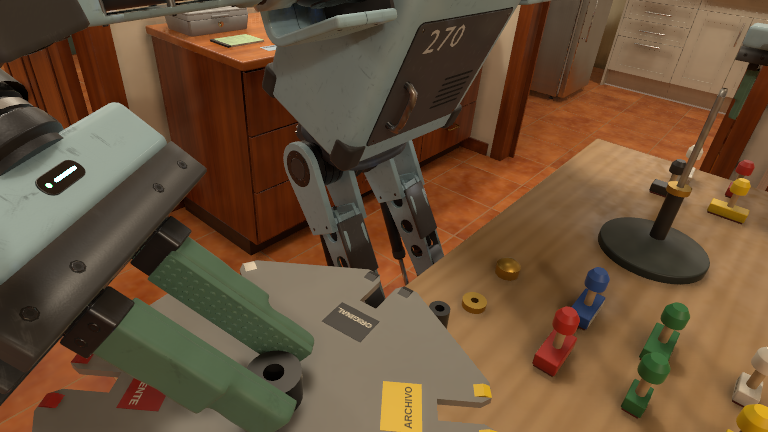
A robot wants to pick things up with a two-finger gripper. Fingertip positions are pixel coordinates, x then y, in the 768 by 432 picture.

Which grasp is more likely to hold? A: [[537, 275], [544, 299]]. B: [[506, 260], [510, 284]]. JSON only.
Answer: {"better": "B", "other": "misses"}

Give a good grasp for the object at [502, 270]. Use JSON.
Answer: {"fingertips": [[480, 269], [533, 274]]}

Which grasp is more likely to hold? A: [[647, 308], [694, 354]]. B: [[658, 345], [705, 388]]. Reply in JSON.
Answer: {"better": "A", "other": "misses"}

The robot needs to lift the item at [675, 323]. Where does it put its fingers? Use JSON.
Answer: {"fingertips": [[649, 330], [686, 330]]}

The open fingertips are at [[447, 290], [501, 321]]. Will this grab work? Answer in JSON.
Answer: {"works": true}

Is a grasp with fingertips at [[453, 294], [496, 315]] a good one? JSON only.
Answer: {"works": true}

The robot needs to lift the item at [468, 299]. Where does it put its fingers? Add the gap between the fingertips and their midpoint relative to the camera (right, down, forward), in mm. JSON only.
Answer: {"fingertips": [[452, 299], [494, 310]], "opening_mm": 49, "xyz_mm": [103, 102, 552]}

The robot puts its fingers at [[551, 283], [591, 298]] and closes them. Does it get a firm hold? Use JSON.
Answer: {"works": false, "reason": "finger_hits_object"}

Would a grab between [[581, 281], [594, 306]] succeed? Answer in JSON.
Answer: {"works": true}

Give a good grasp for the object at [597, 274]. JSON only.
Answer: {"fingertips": [[571, 285], [612, 302]]}

